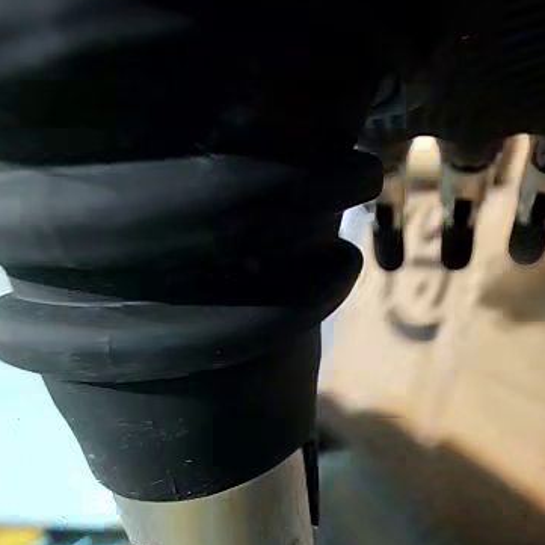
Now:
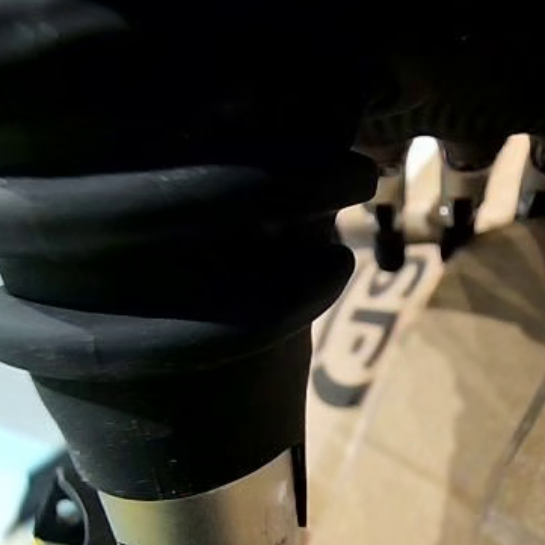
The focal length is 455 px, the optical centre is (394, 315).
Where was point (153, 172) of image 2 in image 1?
on the gripper
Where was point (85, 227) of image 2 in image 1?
on the gripper
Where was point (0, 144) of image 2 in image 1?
on the gripper
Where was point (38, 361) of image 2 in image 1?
on the gripper
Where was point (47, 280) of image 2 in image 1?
on the gripper
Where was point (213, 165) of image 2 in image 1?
on the gripper
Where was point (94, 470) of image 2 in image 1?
on the gripper
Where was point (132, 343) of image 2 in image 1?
on the gripper
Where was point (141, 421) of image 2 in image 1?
on the gripper
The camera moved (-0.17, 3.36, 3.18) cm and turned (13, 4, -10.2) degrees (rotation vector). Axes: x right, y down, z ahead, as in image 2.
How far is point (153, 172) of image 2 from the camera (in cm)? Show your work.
In image 1: it moves with the camera, so can't triangulate
Estimated depth ≈ 4.9 cm
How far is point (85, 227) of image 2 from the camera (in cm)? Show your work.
In image 1: it moves with the camera, so can't triangulate
Estimated depth ≈ 4.9 cm
